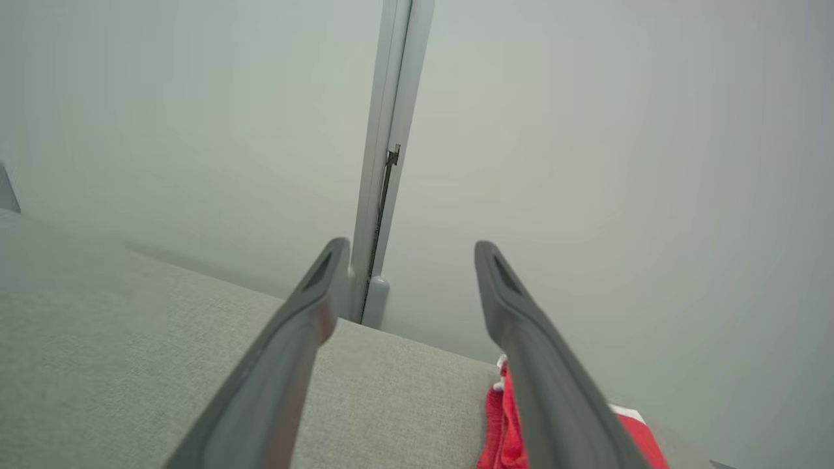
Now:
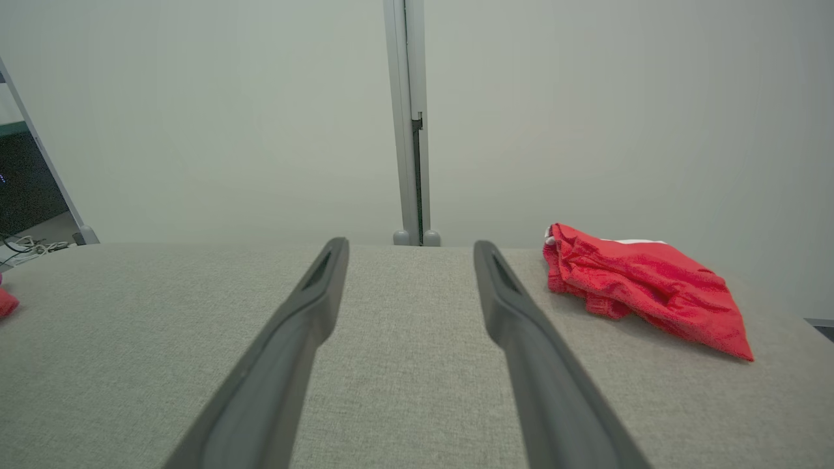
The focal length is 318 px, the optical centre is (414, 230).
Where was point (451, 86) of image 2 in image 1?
[441, 127]
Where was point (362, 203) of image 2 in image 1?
[309, 225]
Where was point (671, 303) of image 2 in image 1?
out of view
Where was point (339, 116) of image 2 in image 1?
[302, 121]
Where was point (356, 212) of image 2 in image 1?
[300, 232]
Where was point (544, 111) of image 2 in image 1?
[540, 186]
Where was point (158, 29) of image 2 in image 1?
out of view
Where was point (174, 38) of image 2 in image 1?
out of view
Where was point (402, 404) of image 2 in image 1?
out of view
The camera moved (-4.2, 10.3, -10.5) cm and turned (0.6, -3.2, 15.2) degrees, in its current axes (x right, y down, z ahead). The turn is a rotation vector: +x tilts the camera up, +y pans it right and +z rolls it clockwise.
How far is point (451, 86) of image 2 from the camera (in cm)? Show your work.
Match in image 1: (441, 127)
Lens distortion: small
With the camera's turn undone = (441, 127) rotated by (-0.6, 3.2, -15.2) degrees = (431, 124)
Disparity in y = 124 - 86 = 38 px
Pixels from centre = 124 - 230 = -106 px
Depth = (focal length × move down - pixels from centre × move ahead) / disparity = (318 × 10.3 - (-106) × (-10.5)) / 38 = (3275.4 - 1113) / 38 = 2162.4 / 38 = 56.9 cm
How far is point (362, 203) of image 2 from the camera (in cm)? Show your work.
Match in image 1: (309, 225)
Lens distortion: small
With the camera's turn undone = (309, 225) rotated by (-0.6, 3.2, -15.2) degrees = (331, 253)
Disparity in y = 253 - 203 = 50 px
Pixels from centre = 253 - 230 = 23 px
Depth = (focal length × move down - pixels from centre × move ahead) / disparity = (318 × 10.3 - 23 × (-10.5)) / 50 = (3275.4 - (-241.5)) / 50 = 3516.9 / 50 = 70.3 cm
